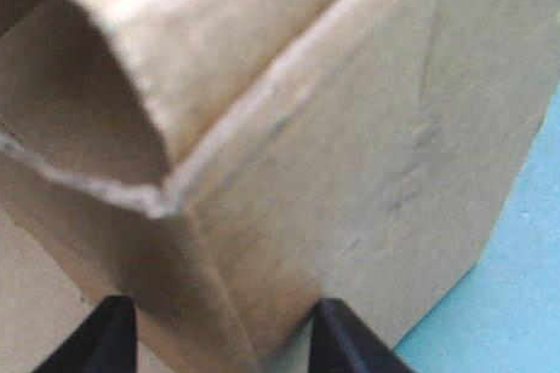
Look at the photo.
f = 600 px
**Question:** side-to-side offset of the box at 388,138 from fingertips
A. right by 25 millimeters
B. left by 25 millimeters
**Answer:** A

